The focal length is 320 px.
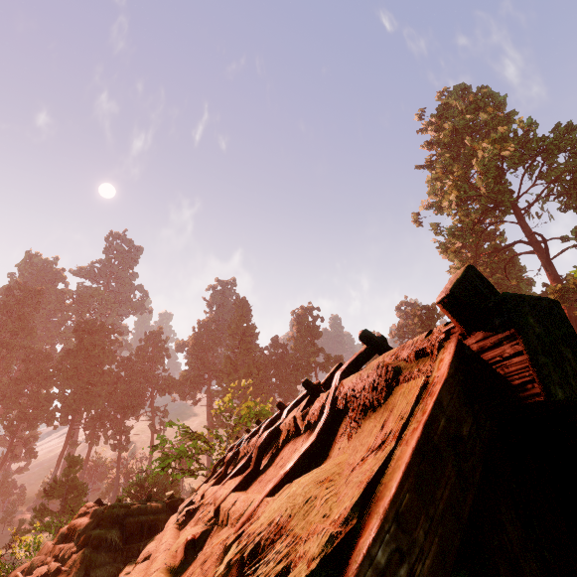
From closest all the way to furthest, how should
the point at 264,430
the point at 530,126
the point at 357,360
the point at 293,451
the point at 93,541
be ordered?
the point at 357,360, the point at 293,451, the point at 264,430, the point at 93,541, the point at 530,126

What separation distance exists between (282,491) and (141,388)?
6228 centimetres

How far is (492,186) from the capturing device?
3005 centimetres

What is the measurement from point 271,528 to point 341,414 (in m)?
1.24

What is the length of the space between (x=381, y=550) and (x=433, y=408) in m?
0.67

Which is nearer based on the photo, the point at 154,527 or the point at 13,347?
the point at 154,527

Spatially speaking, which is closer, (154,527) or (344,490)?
(344,490)

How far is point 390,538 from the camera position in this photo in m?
1.25

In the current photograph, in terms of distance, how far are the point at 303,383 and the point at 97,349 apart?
58.7 metres

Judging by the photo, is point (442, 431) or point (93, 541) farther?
point (93, 541)

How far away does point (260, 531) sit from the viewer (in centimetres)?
170

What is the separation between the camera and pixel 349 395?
2553 mm

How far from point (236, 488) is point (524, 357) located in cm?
364

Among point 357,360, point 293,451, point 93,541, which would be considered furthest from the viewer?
point 93,541

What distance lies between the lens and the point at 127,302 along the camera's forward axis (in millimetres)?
77410

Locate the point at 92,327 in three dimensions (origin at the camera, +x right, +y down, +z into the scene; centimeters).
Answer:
(-3355, 673, 5532)

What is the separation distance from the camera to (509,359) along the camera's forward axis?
5.21 ft

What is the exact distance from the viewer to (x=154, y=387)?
60123mm

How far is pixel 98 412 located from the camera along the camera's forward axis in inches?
1971

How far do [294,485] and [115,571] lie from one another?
525 inches

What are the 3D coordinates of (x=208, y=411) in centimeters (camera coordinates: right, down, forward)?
(-1576, 2427, 6290)

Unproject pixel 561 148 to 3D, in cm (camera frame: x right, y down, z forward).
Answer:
(2602, -1329, 2965)

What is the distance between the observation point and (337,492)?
1.66 metres
